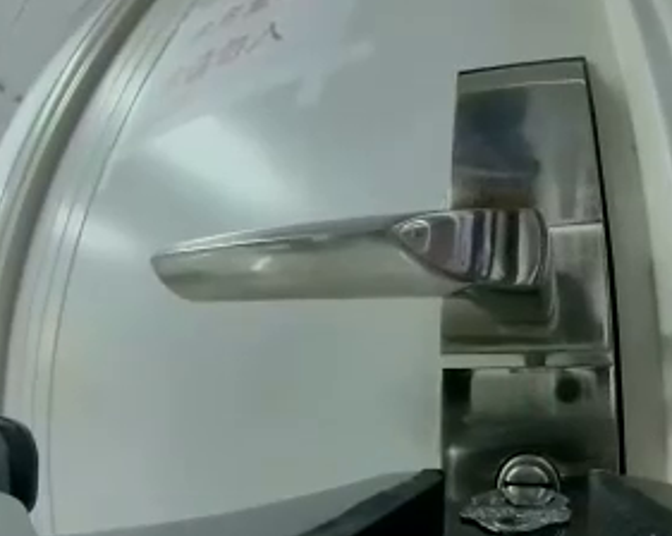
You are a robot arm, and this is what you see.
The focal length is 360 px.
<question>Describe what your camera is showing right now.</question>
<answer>A pale door fills most of the view, with a shiny metal lever handle pointing to the left from a metal plate. Below the handle is a round lock fitting, and there is faint reddish writing near the top of the door. Dark parts that look like a gripper show along the bottom edge.</answer>
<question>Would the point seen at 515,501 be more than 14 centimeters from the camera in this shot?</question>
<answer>No.</answer>
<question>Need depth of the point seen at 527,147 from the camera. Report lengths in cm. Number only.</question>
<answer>13.6</answer>
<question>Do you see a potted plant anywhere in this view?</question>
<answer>No, there isn't one.</answer>
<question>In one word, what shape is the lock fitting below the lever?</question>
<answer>Round</answer>
